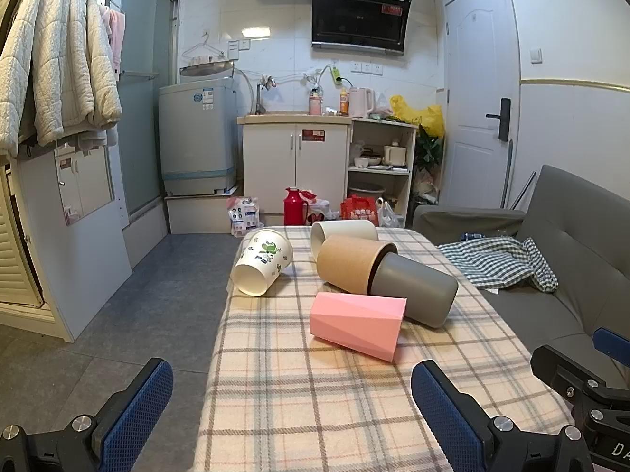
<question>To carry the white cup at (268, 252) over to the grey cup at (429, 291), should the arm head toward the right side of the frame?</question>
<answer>yes</answer>
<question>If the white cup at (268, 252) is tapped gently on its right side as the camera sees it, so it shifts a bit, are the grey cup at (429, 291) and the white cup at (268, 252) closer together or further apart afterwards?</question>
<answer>further apart</answer>
